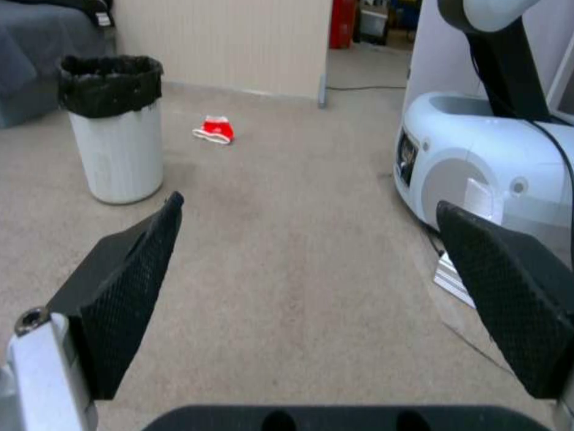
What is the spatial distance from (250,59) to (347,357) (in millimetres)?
1443

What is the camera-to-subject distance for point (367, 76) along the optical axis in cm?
234.4

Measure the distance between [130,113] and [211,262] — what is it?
13.35 inches

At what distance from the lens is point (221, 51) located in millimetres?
1645

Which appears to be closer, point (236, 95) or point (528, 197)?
point (528, 197)

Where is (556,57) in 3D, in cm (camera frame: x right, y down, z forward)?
(138.2, -60.6, 151.9)

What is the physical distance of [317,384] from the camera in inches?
18.20

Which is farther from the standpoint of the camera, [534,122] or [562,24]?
[562,24]

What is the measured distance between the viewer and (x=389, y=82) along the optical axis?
228.8 centimetres

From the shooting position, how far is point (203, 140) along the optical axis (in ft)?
3.754

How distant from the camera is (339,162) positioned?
3.597 ft

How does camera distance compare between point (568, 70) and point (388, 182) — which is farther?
point (568, 70)

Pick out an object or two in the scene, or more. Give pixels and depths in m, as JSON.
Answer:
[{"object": "packet", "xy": [214, 129], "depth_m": 1.141}, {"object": "bin", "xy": [114, 135], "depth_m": 0.715}]

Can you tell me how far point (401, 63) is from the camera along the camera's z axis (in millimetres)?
3071

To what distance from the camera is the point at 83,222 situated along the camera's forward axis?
0.722 m

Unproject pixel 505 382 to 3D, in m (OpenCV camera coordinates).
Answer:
(0.355, 0.203, 0.481)

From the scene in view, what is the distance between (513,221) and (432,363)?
32.0 centimetres

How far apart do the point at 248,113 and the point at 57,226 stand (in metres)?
0.898
